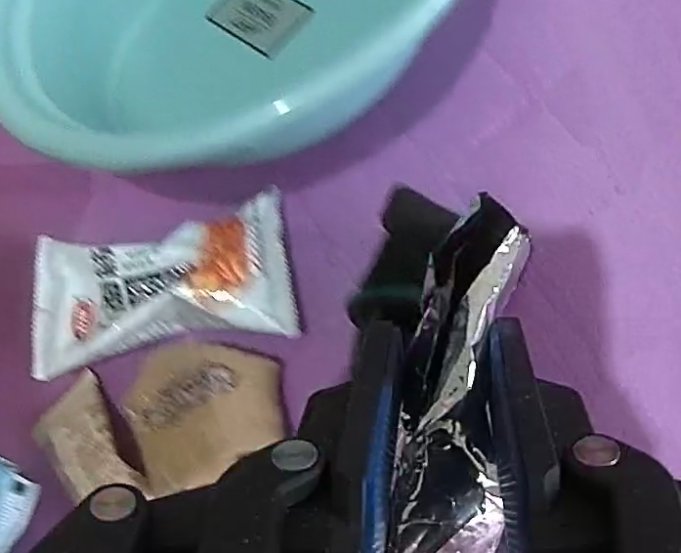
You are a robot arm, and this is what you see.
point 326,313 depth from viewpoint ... 10.5 in
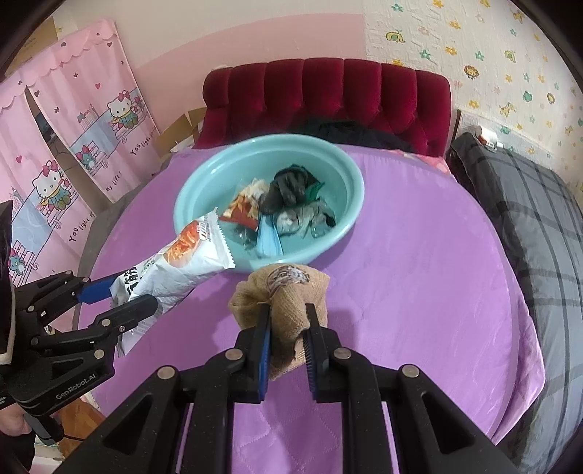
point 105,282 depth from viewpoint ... 5.6 in
